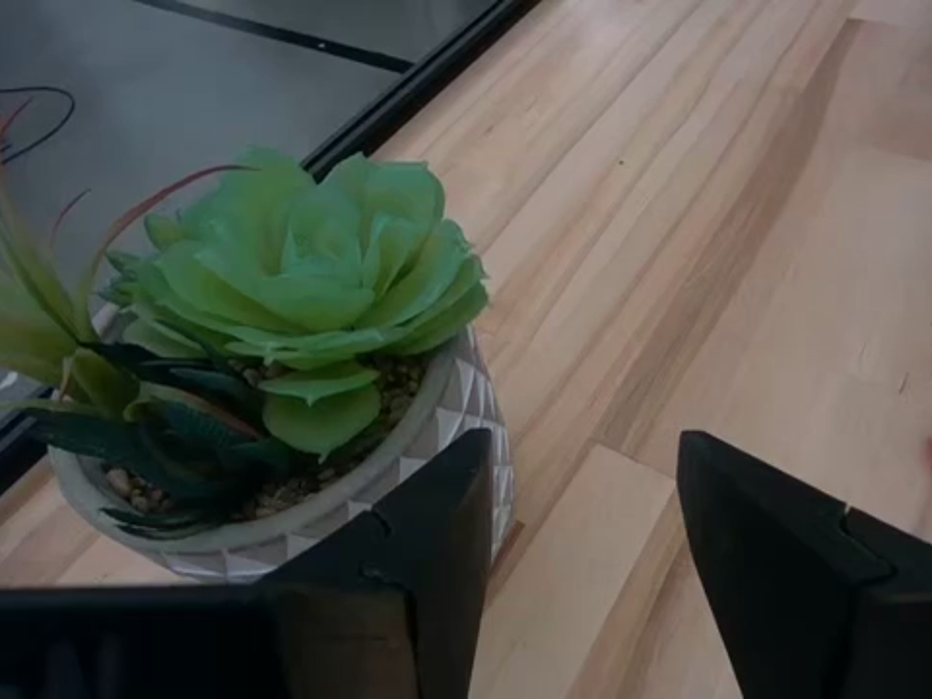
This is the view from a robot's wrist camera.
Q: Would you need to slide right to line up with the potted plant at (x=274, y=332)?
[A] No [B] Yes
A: A
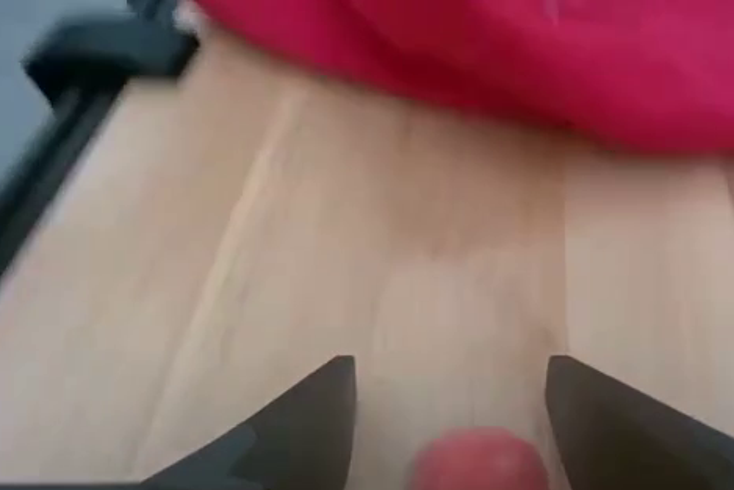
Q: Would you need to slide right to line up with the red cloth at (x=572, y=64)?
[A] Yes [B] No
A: A
